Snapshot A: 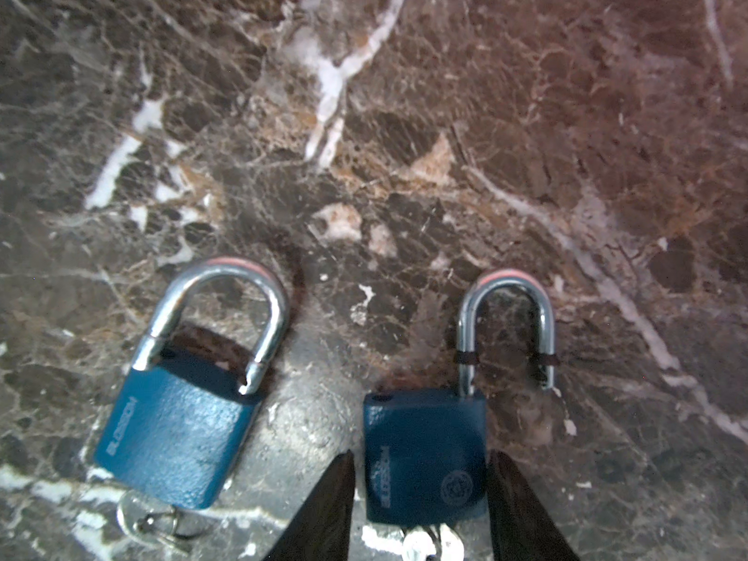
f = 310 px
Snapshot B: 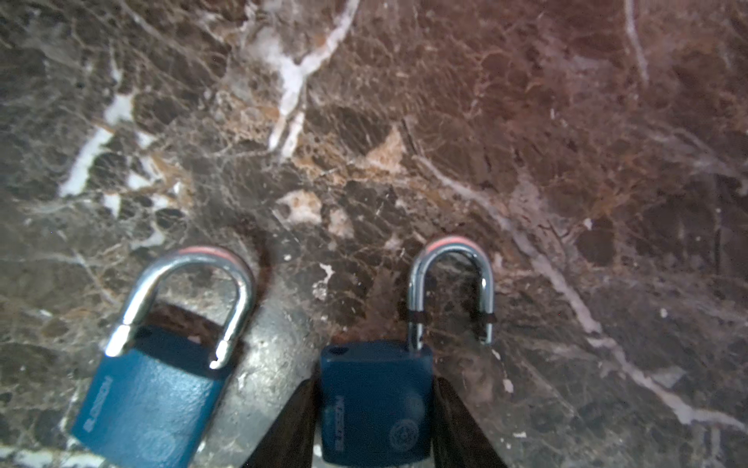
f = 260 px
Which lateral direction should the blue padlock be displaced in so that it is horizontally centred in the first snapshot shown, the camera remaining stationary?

Right

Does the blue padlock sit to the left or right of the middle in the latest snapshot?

Left

